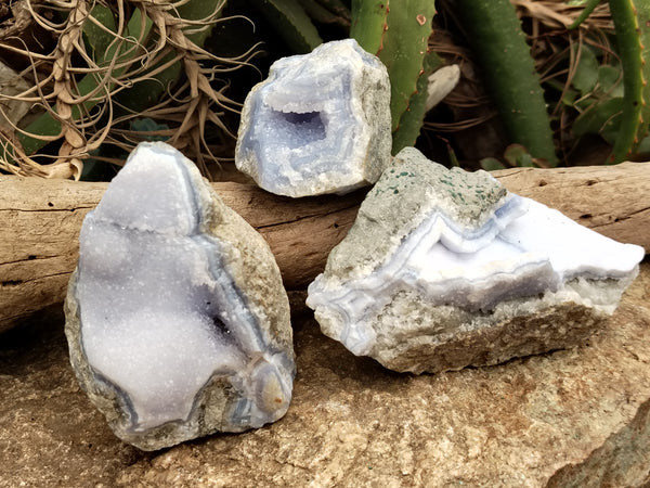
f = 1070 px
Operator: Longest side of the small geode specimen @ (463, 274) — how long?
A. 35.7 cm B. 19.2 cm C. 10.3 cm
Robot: C. 10.3 cm
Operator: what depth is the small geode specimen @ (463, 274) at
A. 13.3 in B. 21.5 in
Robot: A. 13.3 in
